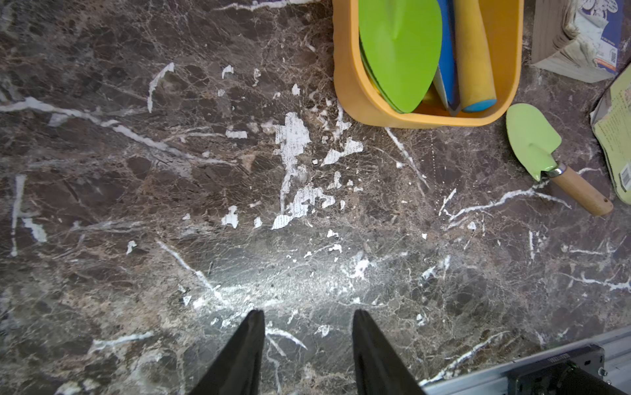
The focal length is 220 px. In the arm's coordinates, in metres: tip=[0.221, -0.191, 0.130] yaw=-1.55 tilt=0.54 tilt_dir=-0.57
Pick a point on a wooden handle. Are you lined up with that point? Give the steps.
Wooden handle: pixel (570, 181)
Where the gripper would land: (269, 250)
Offset right in the image ≈ 0.384 m
Offset up in the image ≈ 0.061 m
Image right, in the arm's axes = (cos(yaw), sin(yaw)) = (cos(-1.55), sin(-1.55)) = (0.021, -1.000)
Image up, in the arm's axes = (-sin(yaw), cos(yaw)) = (1.000, 0.021)
Move = offset right · image right + offset up · image up = 0.384 · (0.021, -1.000) + 0.061 · (1.000, 0.021) = (0.069, -0.383) m
Target = tip + move = (0.221, -0.191) + (0.069, -0.383) = (0.290, -0.574) m
Distance to move = √(0.069² + (-0.383)²) = 0.389 m
Lined up (within 0.02 m)? 0.389 ≥ 0.02, so no
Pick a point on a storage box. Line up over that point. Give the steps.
Storage box: pixel (362, 102)
Where the gripper would land: (269, 250)
Offset right in the image ≈ 0.066 m
Offset up in the image ≈ 0.118 m
Image right, in the arm's axes = (cos(yaw), sin(yaw)) = (cos(-1.55), sin(-1.55)) = (0.021, -1.000)
Image up, in the arm's axes = (-sin(yaw), cos(yaw)) = (1.000, 0.021)
Move = offset right · image right + offset up · image up = 0.066 · (0.021, -1.000) + 0.118 · (1.000, 0.021) = (0.119, -0.064) m
Target = tip + move = (0.221, -0.191) + (0.119, -0.064) = (0.340, -0.255) m
Distance to move = √(0.119² + (-0.064)²) = 0.135 m
Already lined up (within 0.02 m)? 0.135 ≥ 0.02, so no
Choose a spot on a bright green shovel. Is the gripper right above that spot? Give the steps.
Bright green shovel: pixel (533, 136)
Where the gripper would land: (269, 250)
Offset right in the image ≈ 0.350 m
Offset up in the image ≈ 0.118 m
Image right, in the arm's axes = (cos(yaw), sin(yaw)) = (cos(-1.55), sin(-1.55)) = (0.021, -1.000)
Image up, in the arm's axes = (-sin(yaw), cos(yaw)) = (1.000, 0.021)
Move = offset right · image right + offset up · image up = 0.350 · (0.021, -1.000) + 0.118 · (1.000, 0.021) = (0.125, -0.348) m
Target = tip + move = (0.221, -0.191) + (0.125, -0.348) = (0.346, -0.539) m
Distance to move = √(0.125² + (-0.348)²) = 0.370 m
Lined up (within 0.02 m)? 0.370 ≥ 0.02, so no
